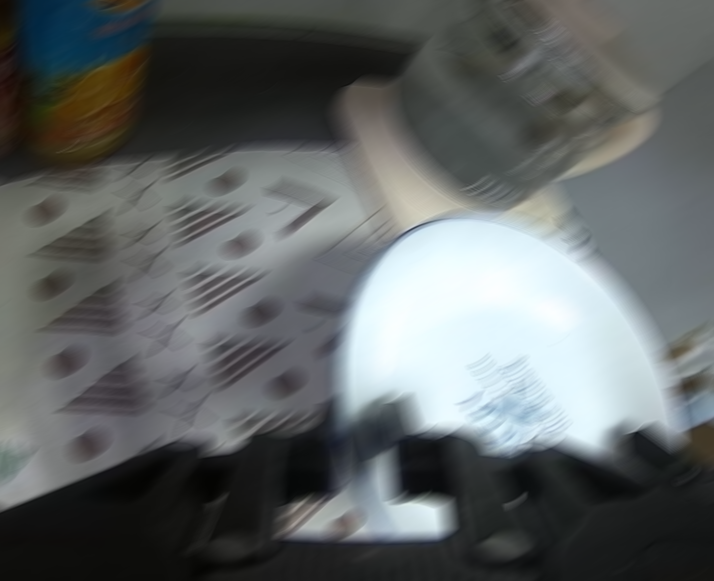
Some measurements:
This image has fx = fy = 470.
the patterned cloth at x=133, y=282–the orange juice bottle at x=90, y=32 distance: 137 mm.
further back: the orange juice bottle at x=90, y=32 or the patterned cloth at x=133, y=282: The patterned cloth.
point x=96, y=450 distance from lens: 199 mm.
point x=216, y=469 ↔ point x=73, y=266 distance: 193 mm.
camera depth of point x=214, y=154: 290 mm.
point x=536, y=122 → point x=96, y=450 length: 306 mm.
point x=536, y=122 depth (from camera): 255 mm.
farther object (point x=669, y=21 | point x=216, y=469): Point x=669, y=21.
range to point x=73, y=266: 226 mm.
